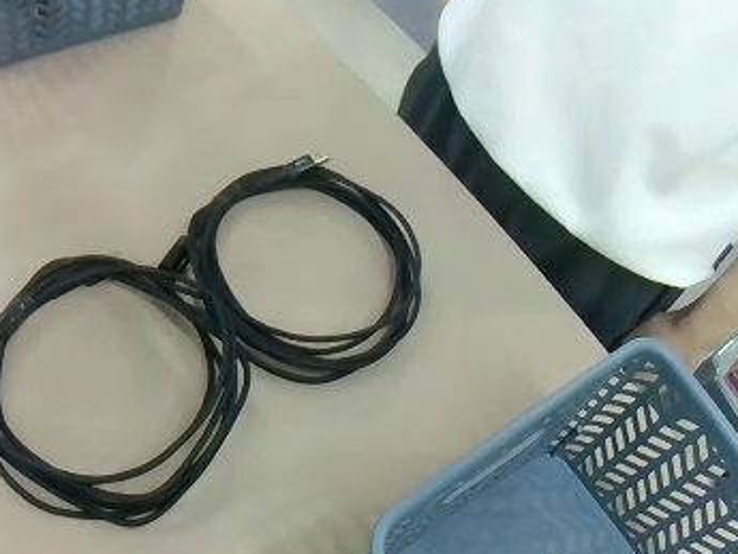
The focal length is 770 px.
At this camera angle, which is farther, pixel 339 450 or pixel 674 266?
pixel 674 266

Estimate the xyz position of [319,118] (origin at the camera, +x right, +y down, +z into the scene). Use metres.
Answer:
(-0.039, -0.132, 0.630)

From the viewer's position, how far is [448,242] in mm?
588

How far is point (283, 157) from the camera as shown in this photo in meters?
0.592

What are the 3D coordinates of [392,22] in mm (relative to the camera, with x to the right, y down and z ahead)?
(86, -831, 2429)

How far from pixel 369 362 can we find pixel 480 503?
115 mm

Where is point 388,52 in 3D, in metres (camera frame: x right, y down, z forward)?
(0.066, -0.694, 2.317)

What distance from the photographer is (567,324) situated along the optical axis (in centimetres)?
57.7

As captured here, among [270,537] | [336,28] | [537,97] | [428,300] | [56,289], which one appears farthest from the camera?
[336,28]

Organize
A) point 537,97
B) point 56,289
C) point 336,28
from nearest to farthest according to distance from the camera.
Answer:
point 56,289
point 537,97
point 336,28

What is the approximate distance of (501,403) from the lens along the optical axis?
1.693 ft

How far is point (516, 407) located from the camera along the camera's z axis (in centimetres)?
51.8

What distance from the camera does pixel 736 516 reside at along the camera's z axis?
15.81 inches

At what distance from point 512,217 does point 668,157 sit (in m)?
0.162

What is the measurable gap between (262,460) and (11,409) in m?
0.153

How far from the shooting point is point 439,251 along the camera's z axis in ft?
1.901

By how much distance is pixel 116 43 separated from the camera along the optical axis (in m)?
0.623

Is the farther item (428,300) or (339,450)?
(428,300)

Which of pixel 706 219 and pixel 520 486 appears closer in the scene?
pixel 520 486

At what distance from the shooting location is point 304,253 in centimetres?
54.2

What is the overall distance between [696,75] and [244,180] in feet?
1.073

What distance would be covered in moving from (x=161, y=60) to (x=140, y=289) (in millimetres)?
238

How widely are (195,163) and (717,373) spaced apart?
107.1cm
